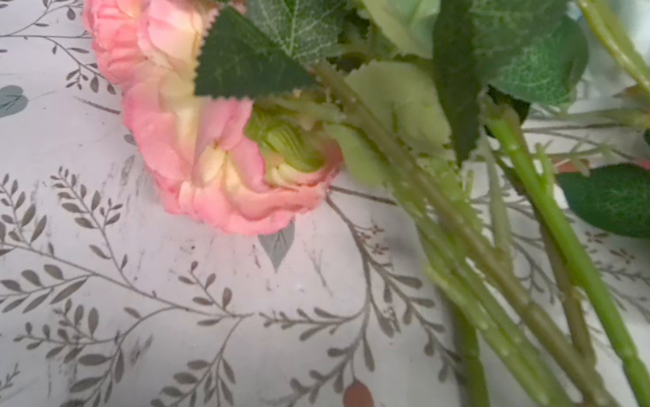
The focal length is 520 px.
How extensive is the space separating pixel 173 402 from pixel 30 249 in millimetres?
71

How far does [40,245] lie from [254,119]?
87mm

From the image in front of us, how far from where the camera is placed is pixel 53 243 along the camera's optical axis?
167mm

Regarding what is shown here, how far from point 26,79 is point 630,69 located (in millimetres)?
221

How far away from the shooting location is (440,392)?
5.93 inches

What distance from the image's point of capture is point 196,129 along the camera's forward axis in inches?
5.46

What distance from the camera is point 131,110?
145 mm

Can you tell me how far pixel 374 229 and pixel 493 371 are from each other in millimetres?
49

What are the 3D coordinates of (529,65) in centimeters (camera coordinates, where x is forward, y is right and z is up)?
(16.2, 5.7, 3.8)

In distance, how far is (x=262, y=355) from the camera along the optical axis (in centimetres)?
15.2

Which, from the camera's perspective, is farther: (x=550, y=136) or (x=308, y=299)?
(x=550, y=136)

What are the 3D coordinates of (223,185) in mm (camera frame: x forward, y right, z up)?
(143, -29, 5)

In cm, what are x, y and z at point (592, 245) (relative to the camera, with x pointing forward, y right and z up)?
(17.6, 7.8, -1.1)

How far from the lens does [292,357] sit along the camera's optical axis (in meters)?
0.153

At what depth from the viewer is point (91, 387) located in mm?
145

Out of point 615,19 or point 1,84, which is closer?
point 615,19

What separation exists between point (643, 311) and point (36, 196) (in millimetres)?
194

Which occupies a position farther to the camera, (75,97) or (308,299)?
(75,97)

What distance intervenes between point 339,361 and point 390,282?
0.028 metres

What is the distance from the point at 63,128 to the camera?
19.4 centimetres

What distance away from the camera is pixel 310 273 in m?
0.167
